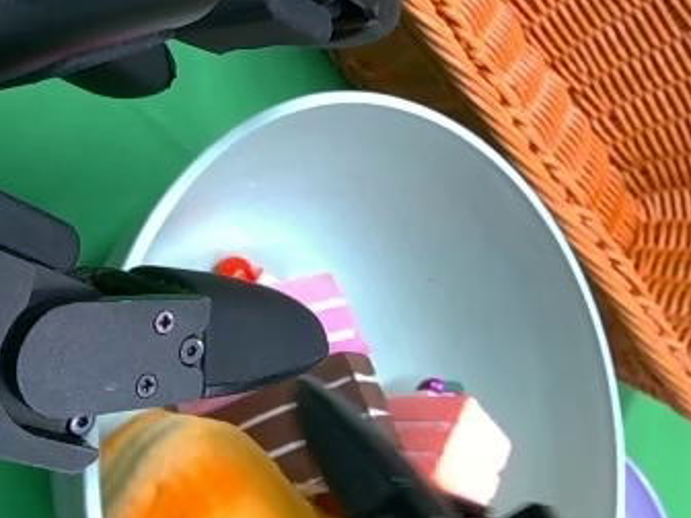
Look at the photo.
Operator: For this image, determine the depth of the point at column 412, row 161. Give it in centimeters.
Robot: Roughly 27.9 cm.
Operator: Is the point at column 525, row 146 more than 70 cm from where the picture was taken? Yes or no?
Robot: no
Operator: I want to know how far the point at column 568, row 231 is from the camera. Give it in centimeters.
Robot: 32.2 cm.
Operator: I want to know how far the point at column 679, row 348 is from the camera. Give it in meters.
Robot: 0.353 m from the camera.
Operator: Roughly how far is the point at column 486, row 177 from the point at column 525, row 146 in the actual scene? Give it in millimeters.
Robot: I'd say 37 mm.
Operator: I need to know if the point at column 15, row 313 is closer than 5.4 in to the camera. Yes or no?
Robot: yes
